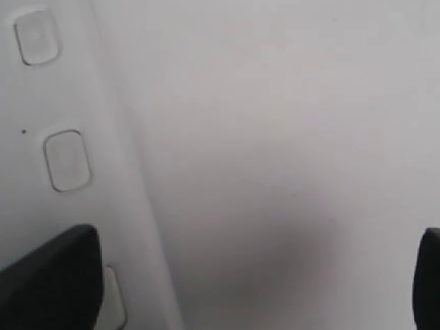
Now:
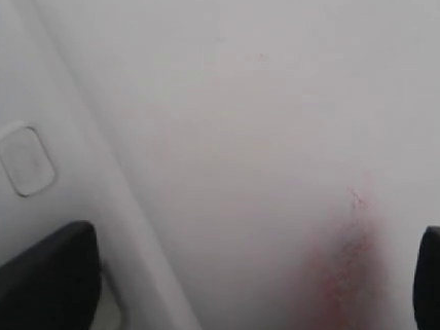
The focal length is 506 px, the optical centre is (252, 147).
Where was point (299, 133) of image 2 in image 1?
out of view
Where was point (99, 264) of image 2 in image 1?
on the gripper
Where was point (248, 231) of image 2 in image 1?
out of view
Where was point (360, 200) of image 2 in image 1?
out of view
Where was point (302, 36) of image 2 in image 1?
[371, 251]
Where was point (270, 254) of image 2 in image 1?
out of view
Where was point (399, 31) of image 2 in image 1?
out of view
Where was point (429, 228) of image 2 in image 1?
on the gripper
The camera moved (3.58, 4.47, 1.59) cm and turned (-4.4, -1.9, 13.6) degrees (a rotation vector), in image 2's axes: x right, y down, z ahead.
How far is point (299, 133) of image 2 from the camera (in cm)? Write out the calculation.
Match in image 1: out of view, so can't triangulate
Estimated depth ≈ 15.0 cm
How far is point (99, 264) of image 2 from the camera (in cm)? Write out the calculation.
Match in image 1: it moves with the camera, so can't triangulate
Estimated depth ≈ 12.2 cm
